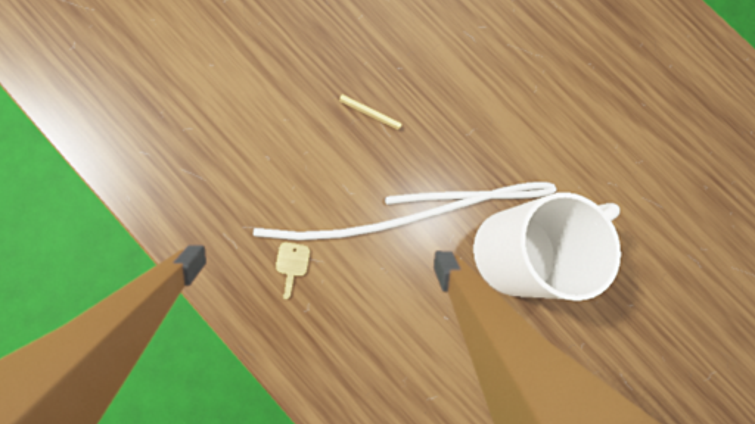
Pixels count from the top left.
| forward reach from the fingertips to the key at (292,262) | 20.5cm. |
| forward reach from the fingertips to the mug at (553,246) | 24.4cm. |
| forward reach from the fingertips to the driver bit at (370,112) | 28.8cm. |
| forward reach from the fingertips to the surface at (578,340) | 20.6cm. |
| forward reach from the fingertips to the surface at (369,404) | 15.5cm. |
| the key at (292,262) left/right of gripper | Left. |
